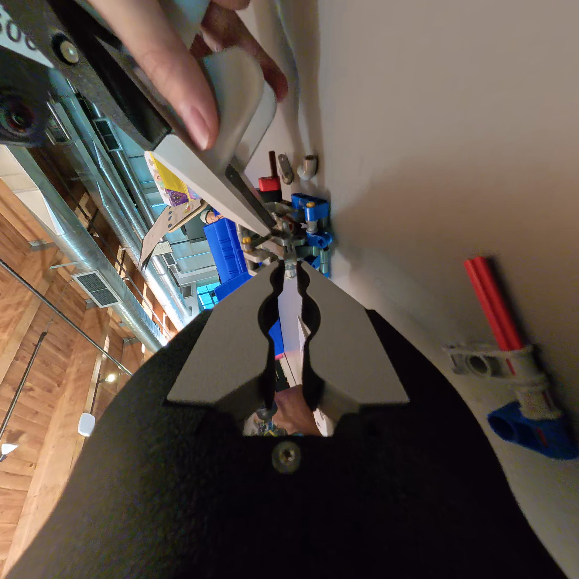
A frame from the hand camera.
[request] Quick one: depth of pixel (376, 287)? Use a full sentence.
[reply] Measured from the camera, pixel (376, 287) is 11.8cm away.
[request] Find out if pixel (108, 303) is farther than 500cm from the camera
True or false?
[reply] False
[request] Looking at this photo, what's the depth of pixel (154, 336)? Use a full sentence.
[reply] From the lens, pixel (154, 336) is about 480.2cm away.
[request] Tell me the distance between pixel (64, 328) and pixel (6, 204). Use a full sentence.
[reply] The segment joining pixel (64, 328) and pixel (6, 204) has a length of 178.9cm.
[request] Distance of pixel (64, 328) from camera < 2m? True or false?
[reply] False
